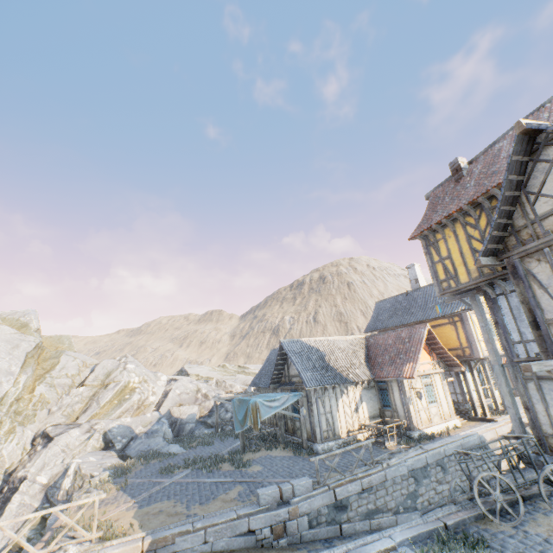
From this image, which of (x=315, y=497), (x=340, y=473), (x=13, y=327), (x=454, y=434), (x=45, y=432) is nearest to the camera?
(x=315, y=497)

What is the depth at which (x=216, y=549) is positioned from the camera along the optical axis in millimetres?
8742

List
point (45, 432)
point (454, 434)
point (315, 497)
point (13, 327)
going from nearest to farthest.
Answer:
1. point (315, 497)
2. point (454, 434)
3. point (45, 432)
4. point (13, 327)

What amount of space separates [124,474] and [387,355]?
17152 mm

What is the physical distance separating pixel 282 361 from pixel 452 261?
1237 cm

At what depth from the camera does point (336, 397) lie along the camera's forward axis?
16969 millimetres

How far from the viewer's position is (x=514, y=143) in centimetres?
735

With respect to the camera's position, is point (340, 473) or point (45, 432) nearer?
point (340, 473)

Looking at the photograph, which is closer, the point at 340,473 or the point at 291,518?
the point at 291,518

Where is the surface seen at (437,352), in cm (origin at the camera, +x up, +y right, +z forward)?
(-502, 1070, 1836)

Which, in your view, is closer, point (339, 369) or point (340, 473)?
point (340, 473)

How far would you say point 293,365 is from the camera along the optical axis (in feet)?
61.6

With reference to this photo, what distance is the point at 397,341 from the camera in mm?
18781

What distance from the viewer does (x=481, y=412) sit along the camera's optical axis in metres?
19.1

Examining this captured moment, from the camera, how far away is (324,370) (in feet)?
57.8

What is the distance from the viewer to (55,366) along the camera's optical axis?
25.2m

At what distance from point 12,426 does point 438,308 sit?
28842mm

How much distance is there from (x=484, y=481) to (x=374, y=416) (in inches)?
399

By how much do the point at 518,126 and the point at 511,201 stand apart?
1942mm

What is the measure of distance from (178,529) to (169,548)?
1.49 ft

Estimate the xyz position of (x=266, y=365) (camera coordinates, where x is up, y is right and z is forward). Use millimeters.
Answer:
(-7990, -888, 24703)

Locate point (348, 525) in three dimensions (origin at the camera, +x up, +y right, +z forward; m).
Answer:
(-9.37, 2.71, 10.40)

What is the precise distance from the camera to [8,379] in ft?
68.8
